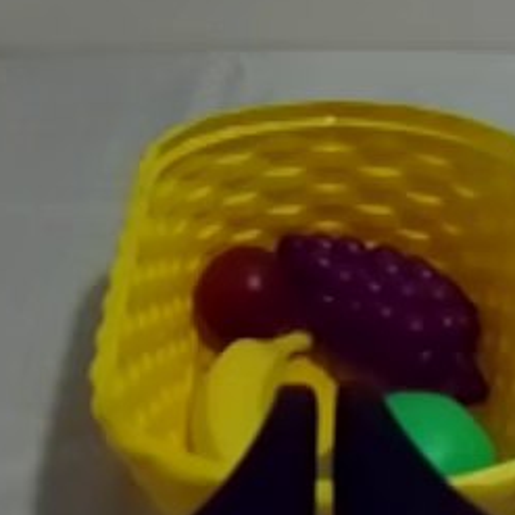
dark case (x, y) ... not found
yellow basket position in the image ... (326, 128)
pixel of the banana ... (240, 386)
